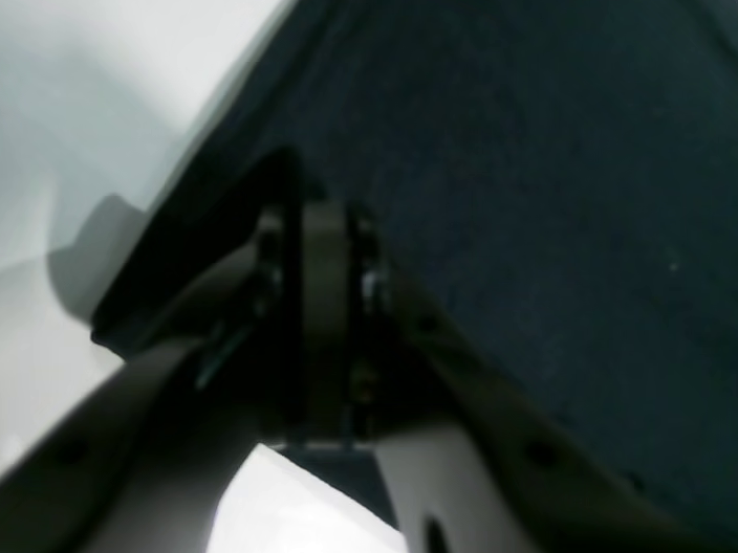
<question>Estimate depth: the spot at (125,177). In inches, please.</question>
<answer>6.4 in</answer>
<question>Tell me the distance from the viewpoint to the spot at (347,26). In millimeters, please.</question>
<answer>211 mm</answer>
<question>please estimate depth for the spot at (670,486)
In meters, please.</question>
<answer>0.273 m</answer>
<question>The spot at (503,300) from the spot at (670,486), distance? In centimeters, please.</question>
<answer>12.1 cm</answer>
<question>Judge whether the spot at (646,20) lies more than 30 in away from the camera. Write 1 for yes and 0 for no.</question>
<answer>0</answer>
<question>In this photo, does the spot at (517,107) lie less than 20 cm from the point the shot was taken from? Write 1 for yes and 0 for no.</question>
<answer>0</answer>
